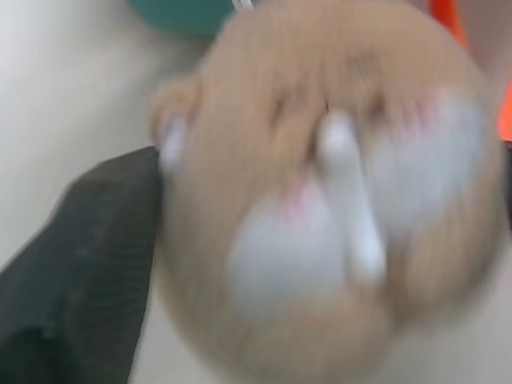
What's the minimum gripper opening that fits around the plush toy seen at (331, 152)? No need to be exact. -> approximately 7 centimetres
